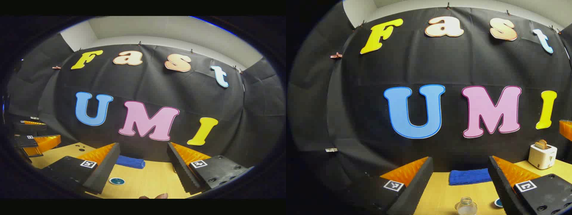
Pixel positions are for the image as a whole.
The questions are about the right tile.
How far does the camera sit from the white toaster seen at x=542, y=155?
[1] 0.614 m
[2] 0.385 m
2
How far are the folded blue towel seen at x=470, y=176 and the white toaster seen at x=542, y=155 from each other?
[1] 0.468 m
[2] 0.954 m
1
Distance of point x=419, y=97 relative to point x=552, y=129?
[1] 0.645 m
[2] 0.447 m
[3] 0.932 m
3
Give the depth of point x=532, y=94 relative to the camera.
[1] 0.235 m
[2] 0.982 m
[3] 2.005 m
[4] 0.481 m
4
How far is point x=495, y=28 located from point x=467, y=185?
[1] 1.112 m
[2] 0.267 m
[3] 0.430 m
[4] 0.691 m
1
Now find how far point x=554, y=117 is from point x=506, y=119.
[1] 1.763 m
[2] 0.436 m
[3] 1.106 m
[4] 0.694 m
2
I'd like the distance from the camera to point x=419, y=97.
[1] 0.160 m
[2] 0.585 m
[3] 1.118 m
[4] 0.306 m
2
